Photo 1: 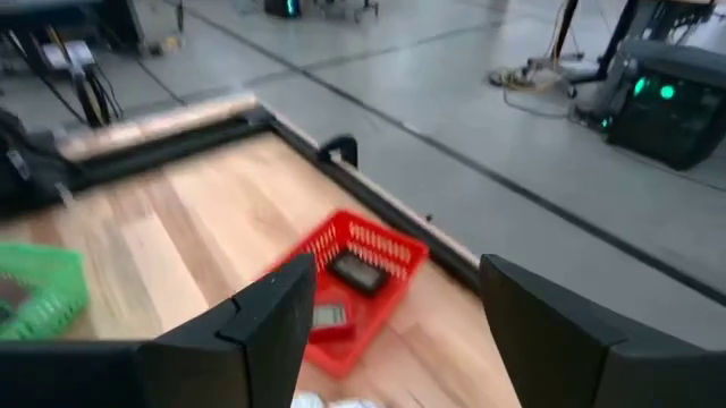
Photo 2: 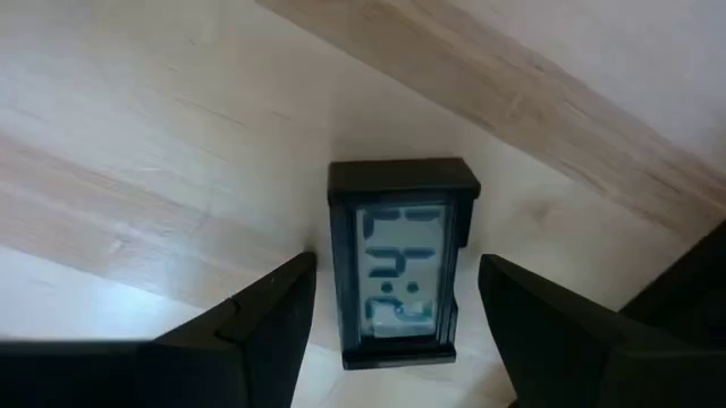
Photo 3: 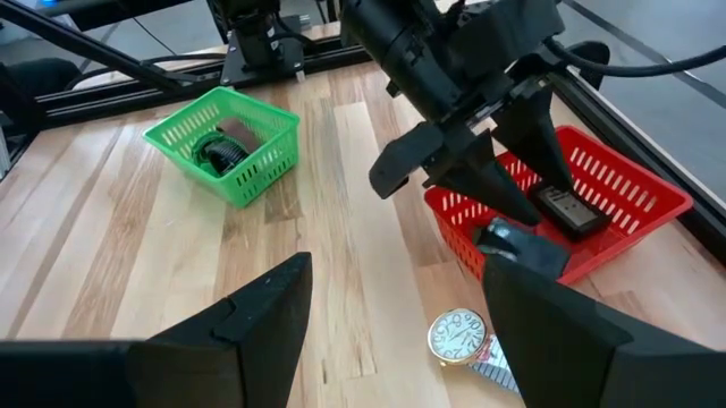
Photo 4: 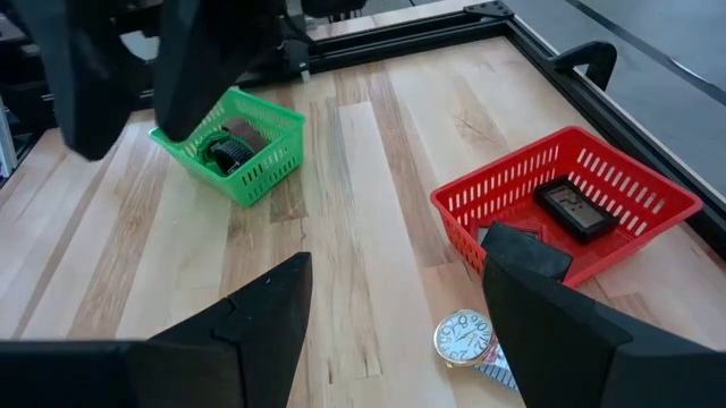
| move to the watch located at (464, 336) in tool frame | 6 centimetres to the right; 11 centimetres down; 11 centimetres forward. |
